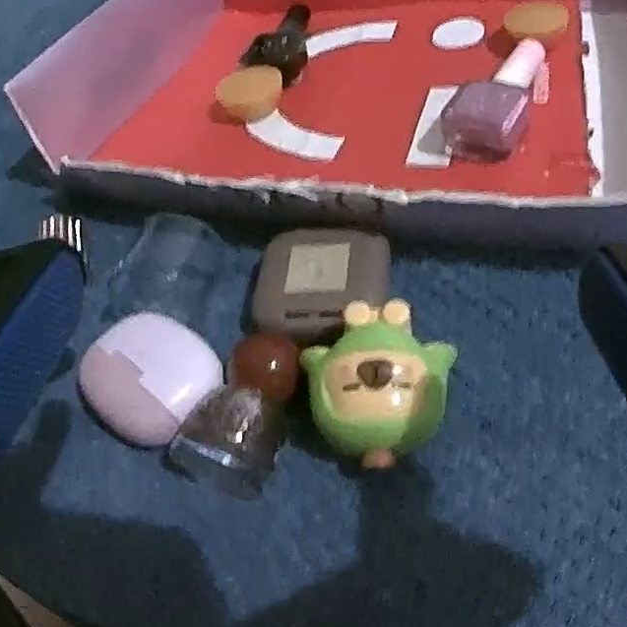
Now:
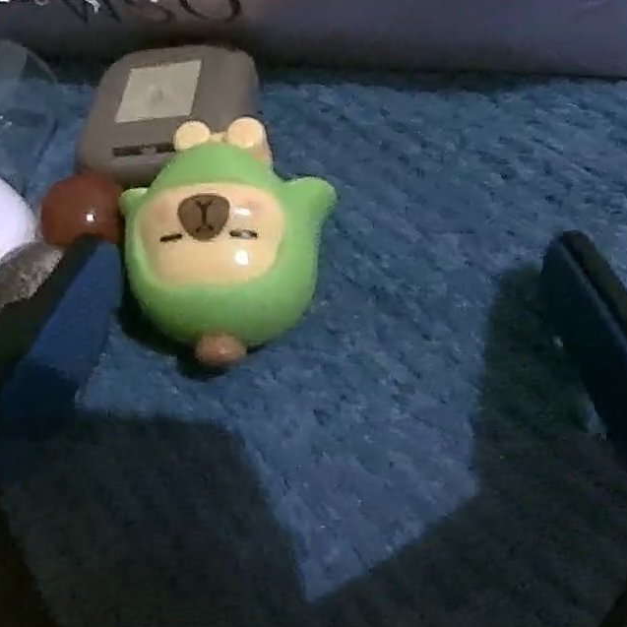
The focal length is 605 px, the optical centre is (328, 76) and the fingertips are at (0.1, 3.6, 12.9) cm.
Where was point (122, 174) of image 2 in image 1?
[294, 333]
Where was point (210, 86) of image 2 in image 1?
[358, 265]
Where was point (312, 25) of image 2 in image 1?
[438, 222]
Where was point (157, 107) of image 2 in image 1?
[319, 281]
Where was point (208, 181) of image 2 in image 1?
[376, 349]
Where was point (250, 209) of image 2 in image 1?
[405, 368]
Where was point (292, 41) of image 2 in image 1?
[420, 231]
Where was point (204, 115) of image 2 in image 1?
[360, 292]
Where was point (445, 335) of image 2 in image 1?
[527, 449]
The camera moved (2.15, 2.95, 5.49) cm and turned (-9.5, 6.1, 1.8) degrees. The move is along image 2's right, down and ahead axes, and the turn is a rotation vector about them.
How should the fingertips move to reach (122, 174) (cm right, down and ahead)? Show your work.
In image 1: (294, 333)
Lens distortion: too large to triangulate
Estimated depth ≈ 14.6 cm
Right of the camera ≈ -5.2 cm
Down from the camera ≈ 2.5 cm
From the fingertips = (right, down, depth) − fingertips = (-5.2, 2.5, 14.6) − (0.1, 3.6, 12.9) = (-5.3, -1.1, 1.7) cm
Between the fingers? no
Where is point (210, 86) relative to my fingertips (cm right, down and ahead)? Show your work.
In image 1: (358, 265)
Lens distortion: small
With the camera's turn undone = (358, 265) rotated by (9.5, -6.1, -1.8) degrees = (298, 159)
Parallax in x = 298 − 210 = 88 px
Pixels from centre = 298 − 328 = -30 px
Depth = (focal length × move right − pixels from centre × move ahead) ÷ parallax = (605 × 2.15 − (-30) × 5.49) ÷ 88 = (1300.75 − (-164.7)) ÷ 88 = 1465.45 ÷ 88 = 16.7 cm
Right of the camera = (x − centre x) × depth ÷ focal length = (210 − 328) × 16.7 ÷ 605 = -3.3 cm
Down from the camera = (y − centre y) × depth ÷ focal length = (86 − 76) × 16.7 ÷ 605 = 0.3 cm
From the fingertips = (right, down, depth) − fingertips = (-3.3, 0.3, 16.7) − (0.1, 3.6, 12.9) = (-3.4, -3.3, 3.8) cm
Between the fingers? no
